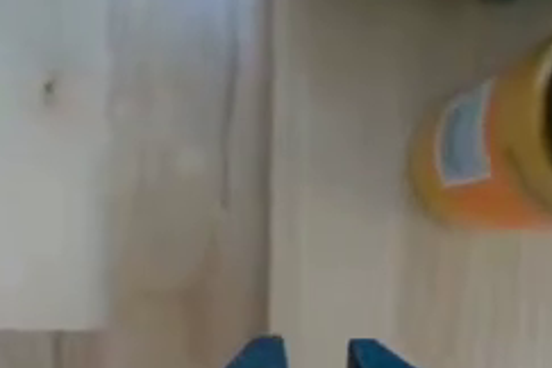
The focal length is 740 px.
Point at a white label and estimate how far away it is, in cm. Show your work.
Pixel: (460, 128)
Edge pixels: (463, 94), (463, 182)
Size in the image = 182 - 94 = 88 px
True size ~ 2.4 cm
Distance from the camera = focal length * true size / size in the image = 740 * 2.4 / 88 = 20.2 cm
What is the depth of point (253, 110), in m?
0.279
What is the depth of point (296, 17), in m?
0.235
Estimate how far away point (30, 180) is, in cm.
27.2
